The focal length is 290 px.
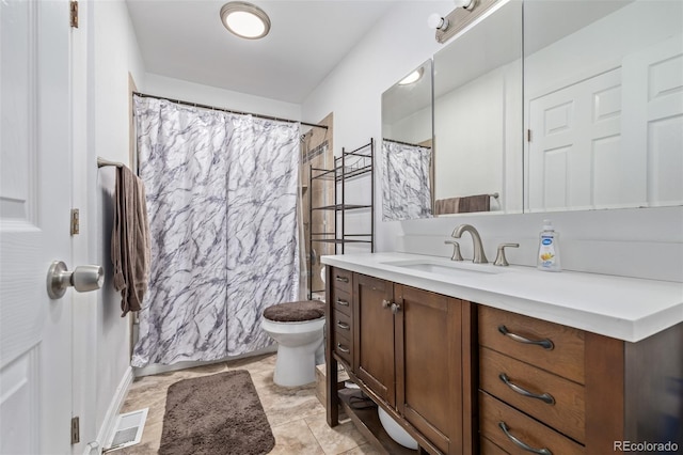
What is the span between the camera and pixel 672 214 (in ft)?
2.78

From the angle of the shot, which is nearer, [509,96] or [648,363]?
[648,363]

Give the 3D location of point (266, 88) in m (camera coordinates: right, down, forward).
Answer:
(-0.76, -1.41, 2.98)

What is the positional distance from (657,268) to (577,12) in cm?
91

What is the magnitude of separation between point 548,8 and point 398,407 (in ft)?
5.26

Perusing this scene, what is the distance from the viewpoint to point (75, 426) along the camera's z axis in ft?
3.45

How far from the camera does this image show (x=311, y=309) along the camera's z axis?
6.81ft

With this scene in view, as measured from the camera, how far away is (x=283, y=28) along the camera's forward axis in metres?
2.12

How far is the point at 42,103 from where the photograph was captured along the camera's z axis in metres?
0.55

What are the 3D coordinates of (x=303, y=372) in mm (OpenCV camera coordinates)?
(-261, 996, 2023)

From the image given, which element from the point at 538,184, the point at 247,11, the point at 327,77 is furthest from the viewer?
the point at 327,77

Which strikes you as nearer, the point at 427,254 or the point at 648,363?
the point at 648,363

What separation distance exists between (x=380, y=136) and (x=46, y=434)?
6.46 feet

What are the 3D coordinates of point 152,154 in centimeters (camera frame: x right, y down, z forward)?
(-140, -54, 217)

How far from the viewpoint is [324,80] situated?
2.81 metres

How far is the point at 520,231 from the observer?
123 cm

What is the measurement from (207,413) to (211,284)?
3.03 ft

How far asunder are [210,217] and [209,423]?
140 centimetres

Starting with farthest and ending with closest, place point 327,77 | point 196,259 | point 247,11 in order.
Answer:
point 327,77, point 196,259, point 247,11

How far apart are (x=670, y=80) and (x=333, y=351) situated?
1630 mm

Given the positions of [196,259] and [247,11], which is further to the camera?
[196,259]

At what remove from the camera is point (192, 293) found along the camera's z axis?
89.6 inches

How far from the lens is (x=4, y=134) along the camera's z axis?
447 mm
